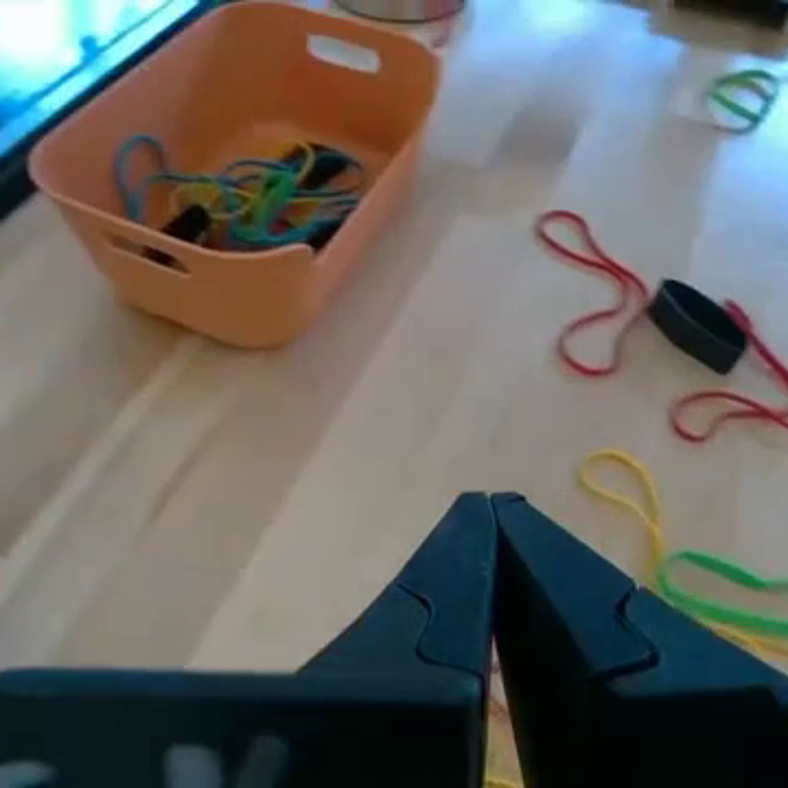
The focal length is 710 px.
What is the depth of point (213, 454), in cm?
32.7
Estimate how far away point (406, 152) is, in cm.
38.5
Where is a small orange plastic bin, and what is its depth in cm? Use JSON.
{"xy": [274, 75], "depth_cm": 44.5}
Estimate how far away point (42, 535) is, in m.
0.300
